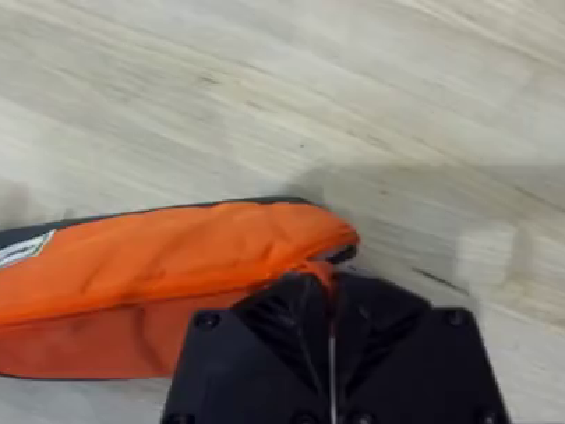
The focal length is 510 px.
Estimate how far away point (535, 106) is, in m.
0.29
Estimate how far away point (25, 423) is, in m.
0.30
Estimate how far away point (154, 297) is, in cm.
21.3
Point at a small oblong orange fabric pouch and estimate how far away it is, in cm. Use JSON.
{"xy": [63, 299], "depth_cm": 21.9}
